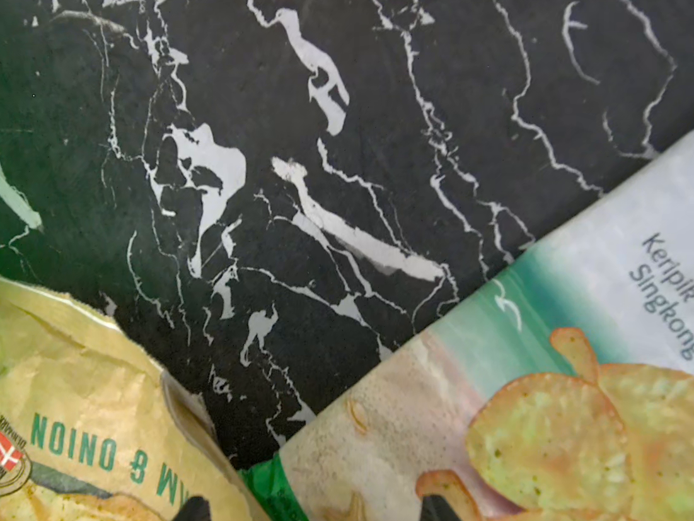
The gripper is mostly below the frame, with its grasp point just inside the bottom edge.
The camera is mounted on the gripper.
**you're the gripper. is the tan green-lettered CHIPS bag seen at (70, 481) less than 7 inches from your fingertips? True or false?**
true

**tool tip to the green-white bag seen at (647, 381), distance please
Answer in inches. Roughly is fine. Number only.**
4

